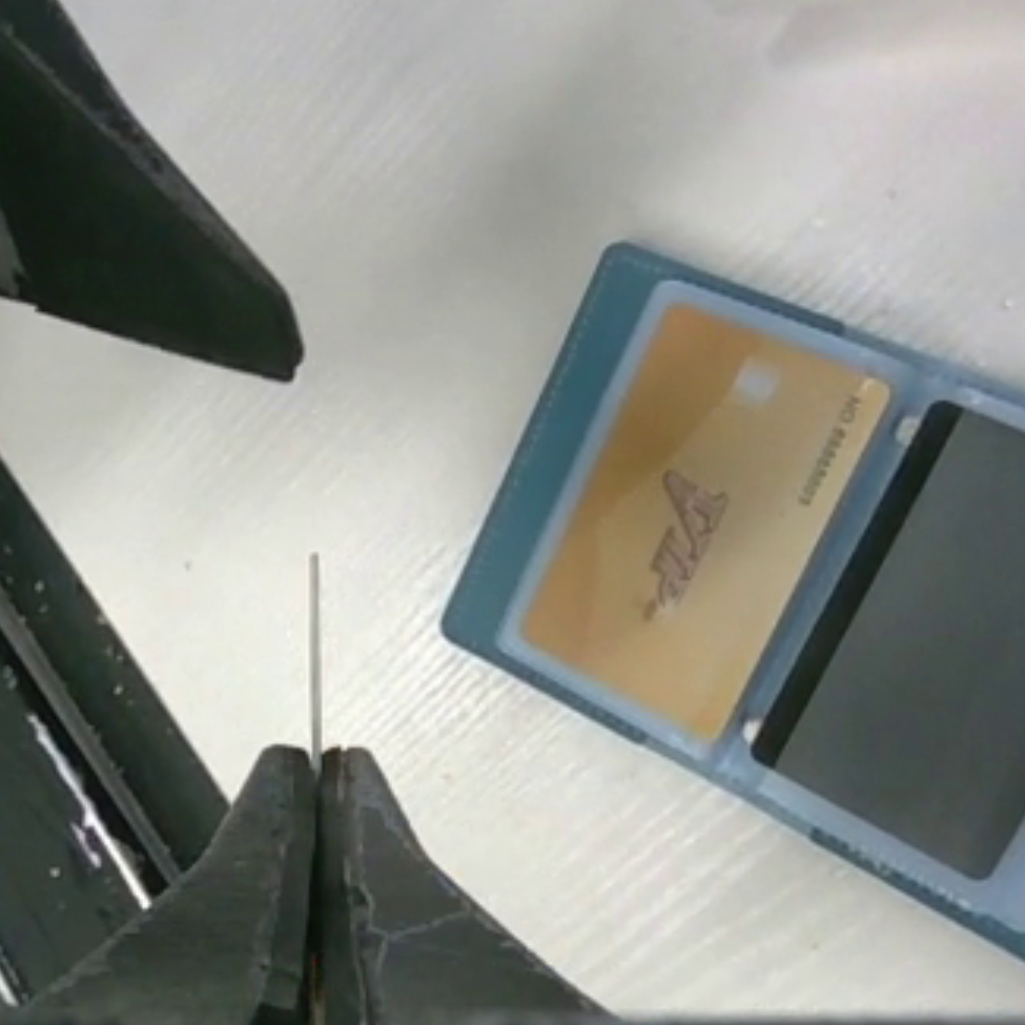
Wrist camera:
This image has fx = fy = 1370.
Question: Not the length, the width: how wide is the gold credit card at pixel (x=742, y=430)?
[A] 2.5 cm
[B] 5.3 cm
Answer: B

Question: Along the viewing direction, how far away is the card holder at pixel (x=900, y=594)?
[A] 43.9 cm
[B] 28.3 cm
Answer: B

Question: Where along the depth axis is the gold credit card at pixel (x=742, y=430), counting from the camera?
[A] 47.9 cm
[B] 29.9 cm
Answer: B

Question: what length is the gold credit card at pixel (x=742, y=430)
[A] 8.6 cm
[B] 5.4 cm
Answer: A

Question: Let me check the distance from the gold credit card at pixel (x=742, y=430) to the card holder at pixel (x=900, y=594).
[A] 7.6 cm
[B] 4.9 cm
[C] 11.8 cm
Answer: B

